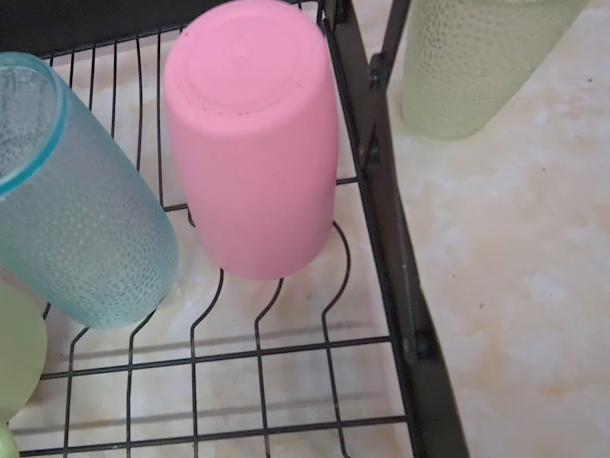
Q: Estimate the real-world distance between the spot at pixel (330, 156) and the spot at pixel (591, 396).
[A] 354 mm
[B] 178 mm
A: B
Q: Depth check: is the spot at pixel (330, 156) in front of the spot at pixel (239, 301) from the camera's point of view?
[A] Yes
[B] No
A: A
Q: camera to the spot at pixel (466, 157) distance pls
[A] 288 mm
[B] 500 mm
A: A
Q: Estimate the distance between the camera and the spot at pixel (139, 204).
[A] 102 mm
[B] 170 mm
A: B
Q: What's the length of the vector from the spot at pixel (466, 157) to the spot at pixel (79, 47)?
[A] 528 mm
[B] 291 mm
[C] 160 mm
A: B
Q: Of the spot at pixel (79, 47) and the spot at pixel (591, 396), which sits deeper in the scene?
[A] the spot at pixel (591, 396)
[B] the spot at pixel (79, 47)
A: B
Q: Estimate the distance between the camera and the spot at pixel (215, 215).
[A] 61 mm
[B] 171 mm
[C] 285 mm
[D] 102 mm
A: B
